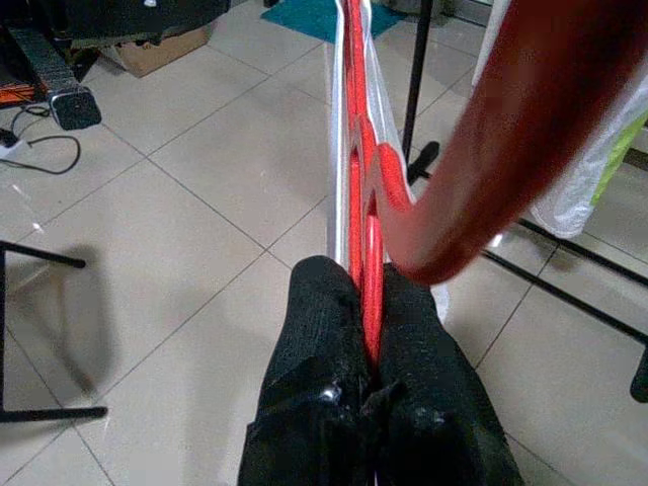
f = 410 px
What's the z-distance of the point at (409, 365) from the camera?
Its depth is about 2.5 inches.
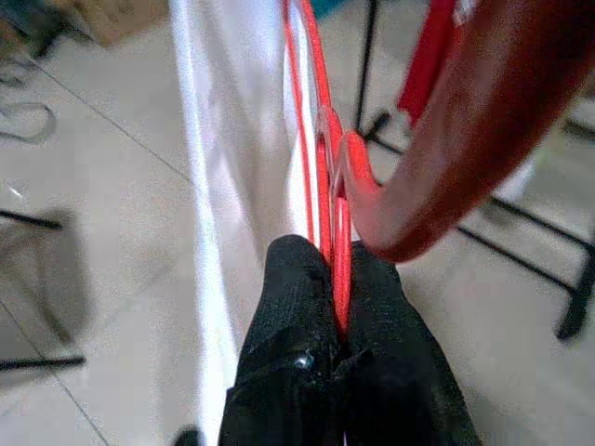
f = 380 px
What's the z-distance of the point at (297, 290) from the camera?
Its depth is about 2.7 inches.
